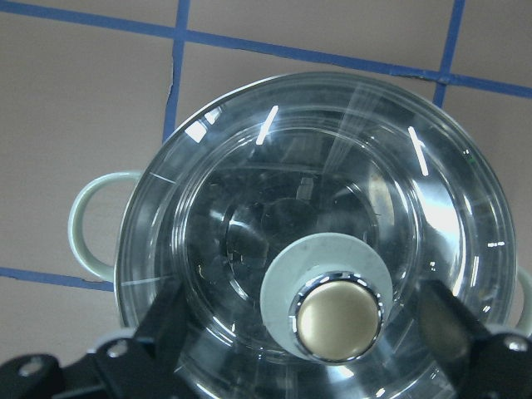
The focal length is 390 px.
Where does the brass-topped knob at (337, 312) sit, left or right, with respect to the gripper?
Right.
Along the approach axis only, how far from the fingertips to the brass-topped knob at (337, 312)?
0.4 in.
